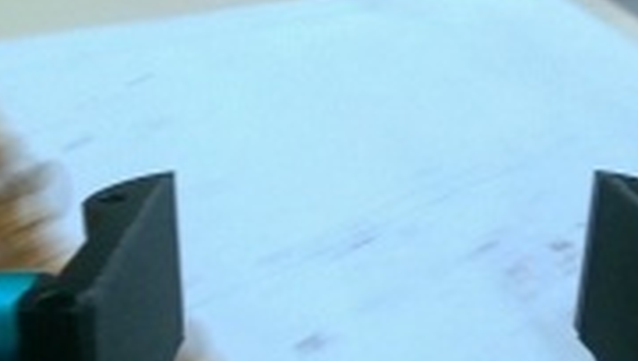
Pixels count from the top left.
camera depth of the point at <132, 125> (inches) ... 16.1
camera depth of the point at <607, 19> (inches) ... 29.3
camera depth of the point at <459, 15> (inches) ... 25.0
